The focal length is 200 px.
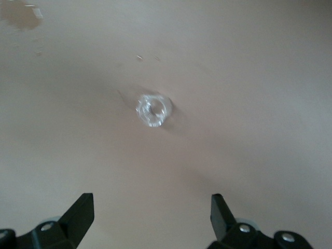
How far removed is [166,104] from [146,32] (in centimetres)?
13.0

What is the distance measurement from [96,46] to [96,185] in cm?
29.2

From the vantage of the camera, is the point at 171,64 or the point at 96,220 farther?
the point at 96,220

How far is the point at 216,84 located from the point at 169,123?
110 millimetres

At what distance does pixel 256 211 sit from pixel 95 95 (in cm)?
38.5

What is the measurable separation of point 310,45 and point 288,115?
0.364 ft

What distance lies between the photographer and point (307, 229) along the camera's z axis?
1.207ft

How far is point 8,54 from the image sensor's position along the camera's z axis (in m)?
0.419

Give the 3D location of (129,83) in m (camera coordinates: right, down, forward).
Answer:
(-0.071, -0.078, 0.377)

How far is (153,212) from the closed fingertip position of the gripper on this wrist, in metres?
0.297

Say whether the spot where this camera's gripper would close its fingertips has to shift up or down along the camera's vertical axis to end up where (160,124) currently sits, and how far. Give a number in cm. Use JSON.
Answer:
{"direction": "up", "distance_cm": 6.2}

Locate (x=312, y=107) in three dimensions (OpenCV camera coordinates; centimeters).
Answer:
(23.4, -2.9, 32.0)

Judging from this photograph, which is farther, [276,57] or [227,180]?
[227,180]

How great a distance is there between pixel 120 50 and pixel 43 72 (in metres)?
0.179

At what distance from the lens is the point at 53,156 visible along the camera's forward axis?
45.5 centimetres

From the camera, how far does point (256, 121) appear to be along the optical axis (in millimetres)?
344

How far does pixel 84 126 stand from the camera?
42.0cm

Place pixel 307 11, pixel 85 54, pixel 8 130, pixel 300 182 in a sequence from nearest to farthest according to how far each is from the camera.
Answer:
pixel 307 11
pixel 300 182
pixel 85 54
pixel 8 130

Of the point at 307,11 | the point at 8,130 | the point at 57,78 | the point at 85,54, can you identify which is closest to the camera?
the point at 307,11

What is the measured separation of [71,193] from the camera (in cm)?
46.9

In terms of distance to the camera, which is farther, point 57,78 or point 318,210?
point 57,78

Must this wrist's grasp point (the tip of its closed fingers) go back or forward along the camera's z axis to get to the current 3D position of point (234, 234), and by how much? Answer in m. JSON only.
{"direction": "back", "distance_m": 0.064}

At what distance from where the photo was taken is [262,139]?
0.349 meters

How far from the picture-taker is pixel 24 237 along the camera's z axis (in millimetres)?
105

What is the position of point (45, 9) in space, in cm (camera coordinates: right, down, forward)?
(-23.3, -22.1, 37.9)

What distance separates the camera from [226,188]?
384 mm

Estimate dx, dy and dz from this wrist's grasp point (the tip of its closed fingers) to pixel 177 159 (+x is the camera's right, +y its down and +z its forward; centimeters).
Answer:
(3.1, 0.8, 22.8)
